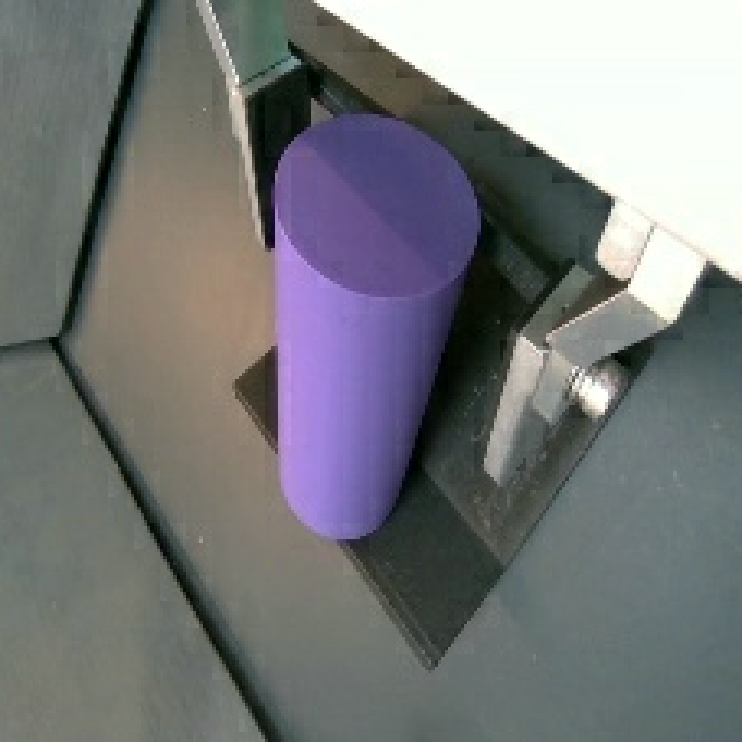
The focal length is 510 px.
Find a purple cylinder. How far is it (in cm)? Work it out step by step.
Location: (377, 223)
Endpoints: (279, 326), (446, 326)
Apparent span = 446 - 279 = 167 px
Physical span ~ 4.2 cm
Depth = focal length * physical span / apparent span = 510 * 4.2 / 167 = 12.8 cm
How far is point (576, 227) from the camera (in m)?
0.176
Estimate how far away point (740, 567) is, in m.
0.158
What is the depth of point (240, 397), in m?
0.220
